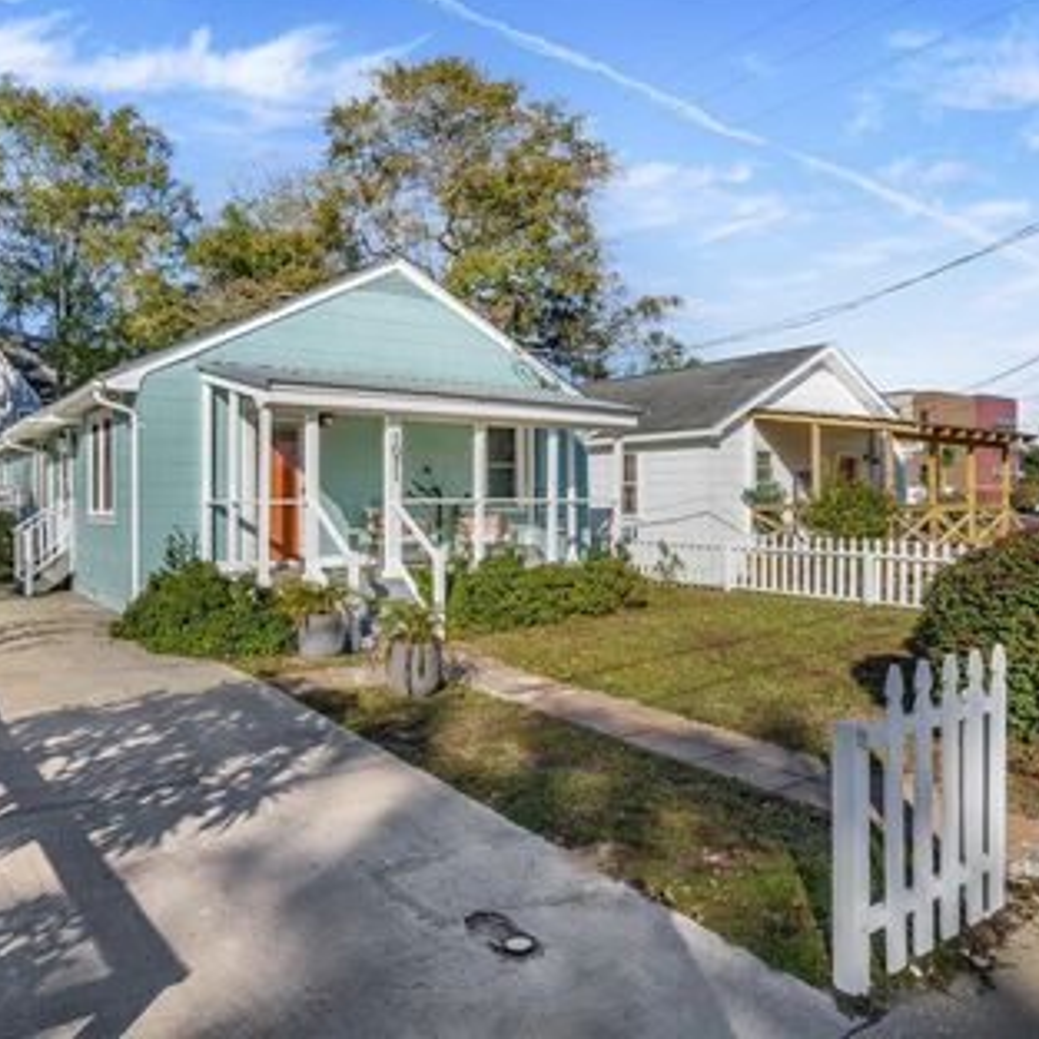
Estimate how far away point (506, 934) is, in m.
3.604
